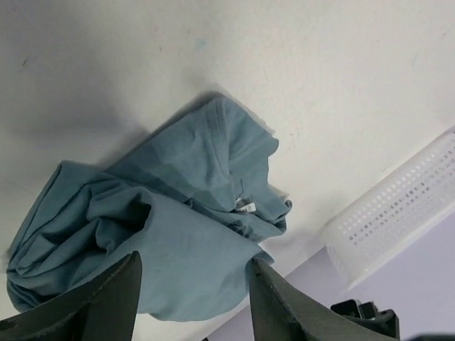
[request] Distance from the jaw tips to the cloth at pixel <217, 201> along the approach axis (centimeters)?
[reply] The cloth at pixel <217, 201> is 11.2 cm ahead.
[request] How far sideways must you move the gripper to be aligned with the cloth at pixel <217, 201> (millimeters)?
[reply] It's 11 mm right.
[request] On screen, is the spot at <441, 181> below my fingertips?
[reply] No.
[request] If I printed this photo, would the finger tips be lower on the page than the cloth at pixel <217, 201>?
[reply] Yes.
